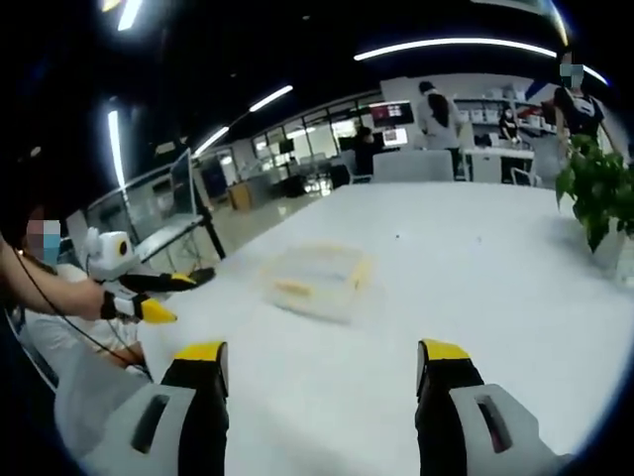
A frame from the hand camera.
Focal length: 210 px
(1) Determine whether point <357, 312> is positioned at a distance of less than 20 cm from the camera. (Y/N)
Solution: N
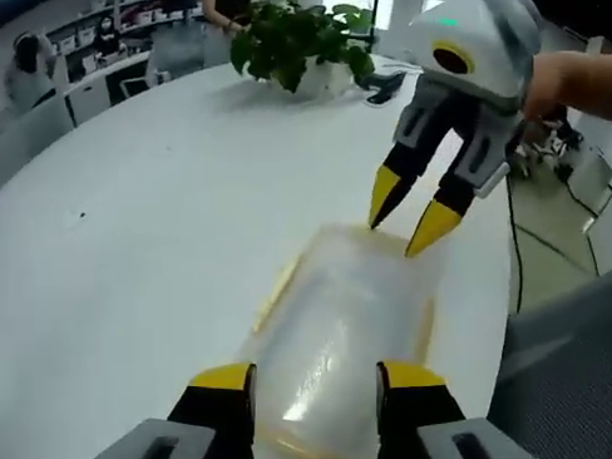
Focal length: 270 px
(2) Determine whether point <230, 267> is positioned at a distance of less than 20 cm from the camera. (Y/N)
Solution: N
